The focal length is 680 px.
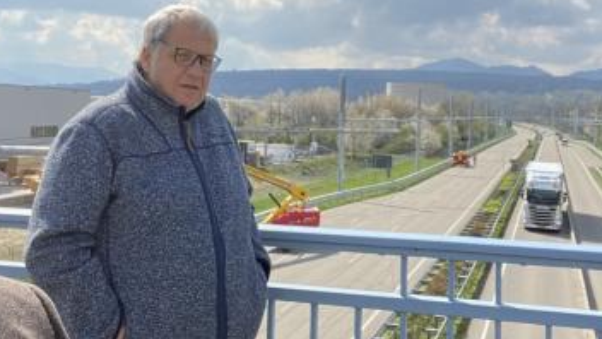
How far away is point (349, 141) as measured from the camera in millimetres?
45480

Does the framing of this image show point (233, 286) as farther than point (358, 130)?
No

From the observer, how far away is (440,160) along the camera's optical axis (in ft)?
197

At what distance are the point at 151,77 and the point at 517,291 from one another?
16.4 m

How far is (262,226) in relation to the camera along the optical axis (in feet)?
7.49

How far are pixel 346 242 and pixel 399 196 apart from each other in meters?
37.2

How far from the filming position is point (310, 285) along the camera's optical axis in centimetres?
235

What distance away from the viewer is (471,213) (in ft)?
106

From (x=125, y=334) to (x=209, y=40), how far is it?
35.1 inches

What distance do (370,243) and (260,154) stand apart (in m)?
27.6

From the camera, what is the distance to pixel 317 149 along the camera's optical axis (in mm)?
36307

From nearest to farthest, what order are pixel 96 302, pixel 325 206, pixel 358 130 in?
pixel 96 302
pixel 325 206
pixel 358 130

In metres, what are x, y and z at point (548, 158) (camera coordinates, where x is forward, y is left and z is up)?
(63.77, -23.10, 1.13)

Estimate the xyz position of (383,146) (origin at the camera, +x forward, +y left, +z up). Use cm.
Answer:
(4949, -604, 174)

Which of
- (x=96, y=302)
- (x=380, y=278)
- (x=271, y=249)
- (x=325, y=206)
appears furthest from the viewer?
(x=325, y=206)

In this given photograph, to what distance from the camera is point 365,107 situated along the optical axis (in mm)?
54695

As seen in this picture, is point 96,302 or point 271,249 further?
point 271,249

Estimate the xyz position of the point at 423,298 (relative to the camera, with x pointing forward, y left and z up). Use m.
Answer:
(2.17, -0.38, -0.40)

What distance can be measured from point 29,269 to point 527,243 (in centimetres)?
146

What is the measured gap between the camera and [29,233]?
1.90 metres

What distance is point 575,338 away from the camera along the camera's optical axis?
14.1 meters

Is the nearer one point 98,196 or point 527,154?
point 98,196

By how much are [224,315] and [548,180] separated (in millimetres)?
26007
